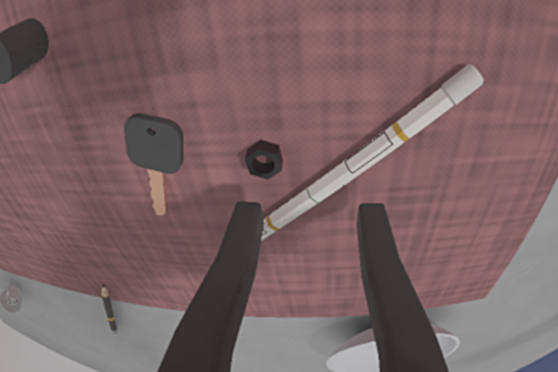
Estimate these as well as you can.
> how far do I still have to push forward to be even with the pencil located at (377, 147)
0.4 in.
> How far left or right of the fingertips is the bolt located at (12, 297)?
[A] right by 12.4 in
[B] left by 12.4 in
B
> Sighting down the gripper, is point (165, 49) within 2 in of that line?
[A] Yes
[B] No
B
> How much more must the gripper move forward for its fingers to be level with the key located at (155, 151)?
0.5 in.
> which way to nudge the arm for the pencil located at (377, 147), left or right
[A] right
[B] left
A
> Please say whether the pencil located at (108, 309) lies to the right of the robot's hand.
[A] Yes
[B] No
B
